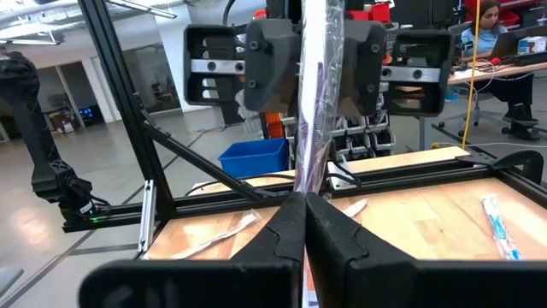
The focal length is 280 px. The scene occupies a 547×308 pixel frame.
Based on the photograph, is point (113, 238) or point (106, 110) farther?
point (106, 110)

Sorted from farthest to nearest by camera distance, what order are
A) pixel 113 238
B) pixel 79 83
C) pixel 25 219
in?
1. pixel 79 83
2. pixel 25 219
3. pixel 113 238

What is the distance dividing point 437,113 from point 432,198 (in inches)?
16.18

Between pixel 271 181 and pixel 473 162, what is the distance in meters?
0.46

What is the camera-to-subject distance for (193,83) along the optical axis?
20.7 centimetres

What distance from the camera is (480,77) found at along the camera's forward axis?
6.080 feet

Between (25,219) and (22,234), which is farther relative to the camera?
(25,219)

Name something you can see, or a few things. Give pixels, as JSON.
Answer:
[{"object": "person", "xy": [491, 34]}]

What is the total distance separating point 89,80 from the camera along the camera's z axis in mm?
4892

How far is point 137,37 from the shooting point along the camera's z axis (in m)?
4.82

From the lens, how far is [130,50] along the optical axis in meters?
4.86

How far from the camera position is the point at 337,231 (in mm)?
70

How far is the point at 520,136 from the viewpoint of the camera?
8.139ft

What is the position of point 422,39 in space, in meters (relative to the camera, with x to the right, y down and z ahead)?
(0.100, -0.078, 0.185)

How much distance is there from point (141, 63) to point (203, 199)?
201.98 inches

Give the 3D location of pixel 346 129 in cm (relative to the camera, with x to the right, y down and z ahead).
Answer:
(55.2, -19.5, 212.7)

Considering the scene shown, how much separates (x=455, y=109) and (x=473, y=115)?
1.147 ft

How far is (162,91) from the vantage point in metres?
5.12
